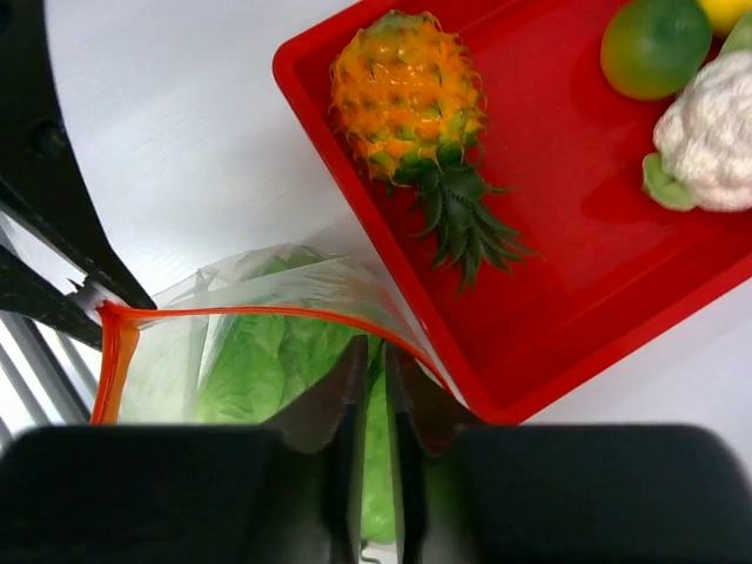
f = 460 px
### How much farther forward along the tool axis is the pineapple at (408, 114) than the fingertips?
18.0 centimeters

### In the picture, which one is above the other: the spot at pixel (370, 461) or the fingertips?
The fingertips

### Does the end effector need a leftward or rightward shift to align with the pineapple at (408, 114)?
Right

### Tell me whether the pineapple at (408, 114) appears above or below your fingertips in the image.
Above

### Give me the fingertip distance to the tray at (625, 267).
30.8 centimeters

